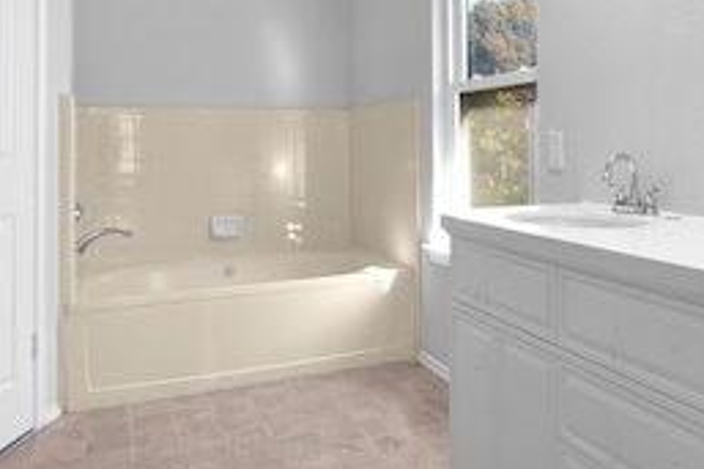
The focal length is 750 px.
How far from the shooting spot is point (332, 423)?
126 inches

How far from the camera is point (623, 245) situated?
1.50m

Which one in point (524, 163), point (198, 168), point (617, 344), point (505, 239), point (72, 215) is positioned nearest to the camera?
point (617, 344)

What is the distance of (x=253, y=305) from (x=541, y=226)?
6.73ft

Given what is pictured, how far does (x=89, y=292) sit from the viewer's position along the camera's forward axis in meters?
4.17

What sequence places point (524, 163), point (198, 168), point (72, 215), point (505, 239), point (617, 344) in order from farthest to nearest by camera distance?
point (198, 168) > point (72, 215) > point (524, 163) > point (505, 239) > point (617, 344)

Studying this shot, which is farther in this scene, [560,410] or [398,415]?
[398,415]

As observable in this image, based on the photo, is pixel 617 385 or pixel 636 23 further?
pixel 636 23

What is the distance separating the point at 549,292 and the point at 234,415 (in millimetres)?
2017

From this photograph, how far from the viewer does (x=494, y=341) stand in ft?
6.42

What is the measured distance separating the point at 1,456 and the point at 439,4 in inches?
99.8

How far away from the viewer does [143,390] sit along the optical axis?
3.66 metres

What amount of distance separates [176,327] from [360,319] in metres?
0.85

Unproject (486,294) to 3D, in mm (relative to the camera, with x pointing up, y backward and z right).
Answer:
(-155, -1994, 366)

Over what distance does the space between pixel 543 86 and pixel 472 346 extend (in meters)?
1.04

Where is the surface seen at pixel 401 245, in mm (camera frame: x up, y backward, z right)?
(-46, -4019, 288)

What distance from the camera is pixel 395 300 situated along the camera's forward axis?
393cm

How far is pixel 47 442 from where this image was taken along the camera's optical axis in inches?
128

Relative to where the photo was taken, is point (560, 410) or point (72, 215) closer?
point (560, 410)

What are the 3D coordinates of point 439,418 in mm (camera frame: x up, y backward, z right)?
(-733, -3162, 384)

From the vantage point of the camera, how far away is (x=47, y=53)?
3.25 metres

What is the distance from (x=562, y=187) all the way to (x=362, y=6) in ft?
7.79

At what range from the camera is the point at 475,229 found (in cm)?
200
